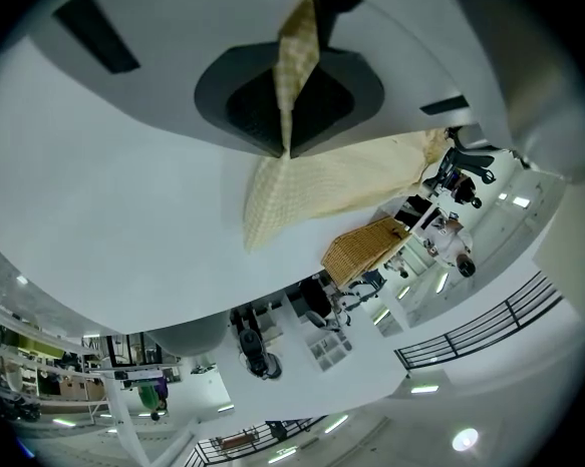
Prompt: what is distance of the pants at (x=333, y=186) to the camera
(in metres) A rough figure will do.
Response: 0.2

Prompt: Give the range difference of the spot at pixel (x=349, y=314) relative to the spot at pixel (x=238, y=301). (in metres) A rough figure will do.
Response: 3.3

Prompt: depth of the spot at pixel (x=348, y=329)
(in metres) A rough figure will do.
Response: 3.3

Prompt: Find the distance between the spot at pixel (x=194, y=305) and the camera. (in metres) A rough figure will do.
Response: 0.3

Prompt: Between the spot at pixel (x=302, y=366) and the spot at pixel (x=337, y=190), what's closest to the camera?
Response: spot at pixel (x=337, y=190)

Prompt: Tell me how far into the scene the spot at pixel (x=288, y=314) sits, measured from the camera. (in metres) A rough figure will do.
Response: 3.3

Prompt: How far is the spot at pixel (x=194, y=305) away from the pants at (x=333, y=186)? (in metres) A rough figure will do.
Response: 0.4

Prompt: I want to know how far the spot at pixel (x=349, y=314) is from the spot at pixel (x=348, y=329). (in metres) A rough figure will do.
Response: 0.4

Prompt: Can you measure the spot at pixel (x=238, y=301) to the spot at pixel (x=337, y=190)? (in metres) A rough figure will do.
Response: 0.4

